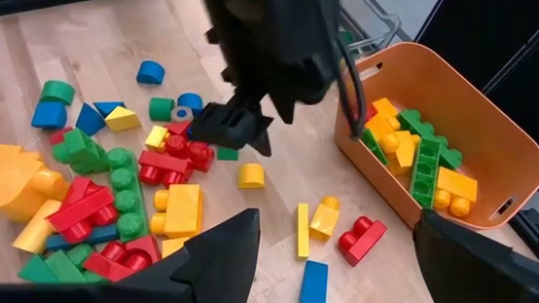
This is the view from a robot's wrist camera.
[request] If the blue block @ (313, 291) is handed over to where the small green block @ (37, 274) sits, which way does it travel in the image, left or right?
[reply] Left
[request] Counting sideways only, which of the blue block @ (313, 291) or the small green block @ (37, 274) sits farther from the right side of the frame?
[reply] The small green block
